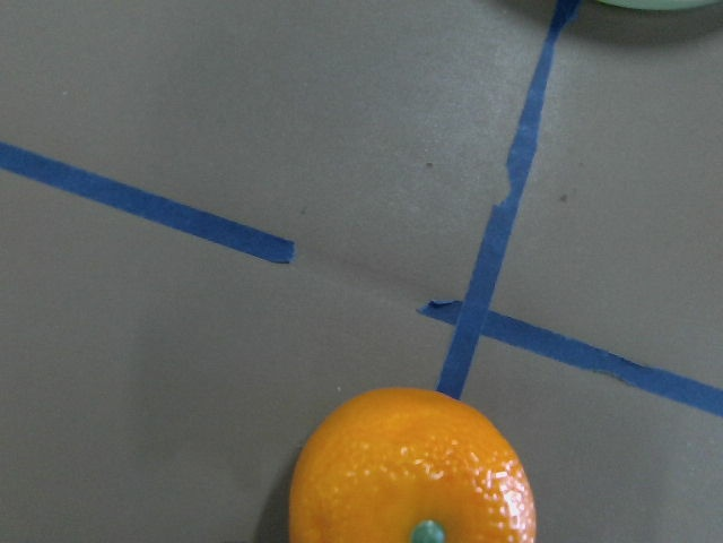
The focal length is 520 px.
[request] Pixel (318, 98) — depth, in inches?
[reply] 8.1 in
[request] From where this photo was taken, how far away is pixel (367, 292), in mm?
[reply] 196 mm
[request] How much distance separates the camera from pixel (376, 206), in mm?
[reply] 201 mm
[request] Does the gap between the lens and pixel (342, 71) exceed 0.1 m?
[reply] Yes
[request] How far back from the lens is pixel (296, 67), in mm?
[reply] 207 mm
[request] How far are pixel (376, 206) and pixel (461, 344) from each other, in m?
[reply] 0.061 m
